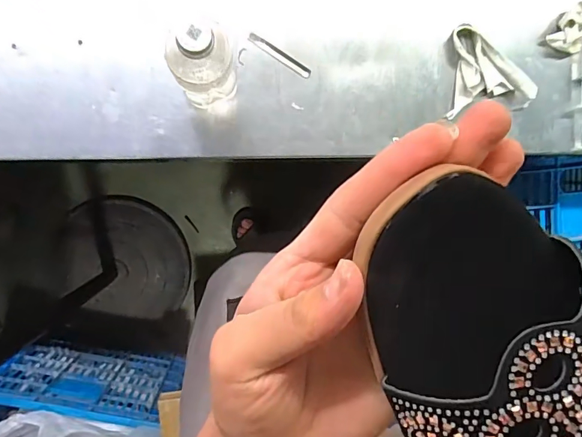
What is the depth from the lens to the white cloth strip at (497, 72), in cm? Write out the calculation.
Edges: (456, 27), (456, 116)
Actual size across the line of sight ~ 11.4 cm
Size in pixels = 116 - 27 = 89 px
Focal length ~ 430 px
Depth = focal length * actual size / size in pixels = 430 * 11.4 / 89 = 55.1 cm
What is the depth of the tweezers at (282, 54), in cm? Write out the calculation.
Edges: (249, 34), (310, 76)
Actual size across the line of sight ~ 9.1 cm
Size in pixels = sqrt((310 - 249)**2 + (76 - 34)**2) = 74 px
Depth = focal length * actual size / size in pixels = 430 * 9.1 / 74 = 52.9 cm
